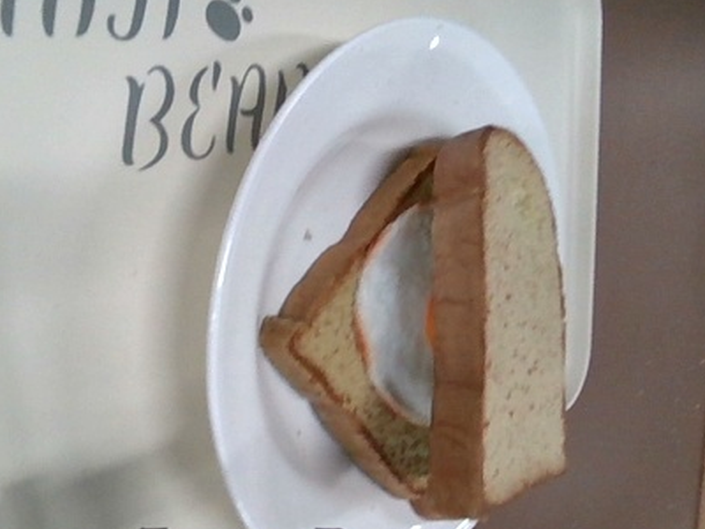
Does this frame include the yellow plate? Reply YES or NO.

NO.

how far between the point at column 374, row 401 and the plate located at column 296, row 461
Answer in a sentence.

A straight line from the point at column 374, row 401 to the plate located at column 296, row 461 would be 4cm long.

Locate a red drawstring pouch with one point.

There isn't a red drawstring pouch in this view.

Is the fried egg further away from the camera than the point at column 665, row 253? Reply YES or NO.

NO.

